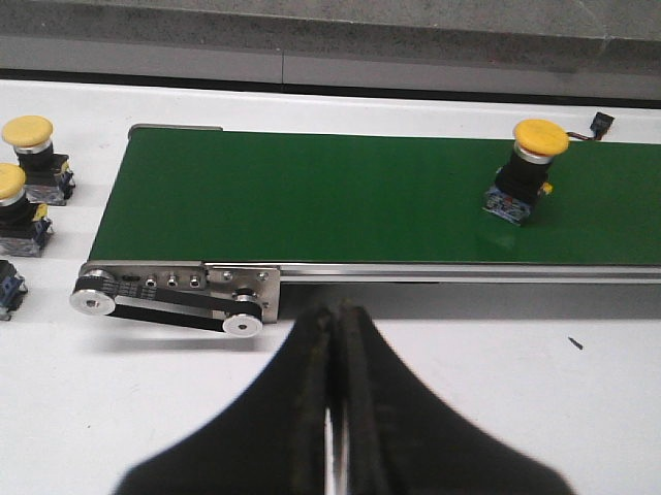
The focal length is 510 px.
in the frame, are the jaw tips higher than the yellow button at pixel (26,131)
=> no
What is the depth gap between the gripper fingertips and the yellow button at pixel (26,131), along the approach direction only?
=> ~321 millimeters
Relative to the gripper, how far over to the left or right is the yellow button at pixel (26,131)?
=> left 241 millimeters
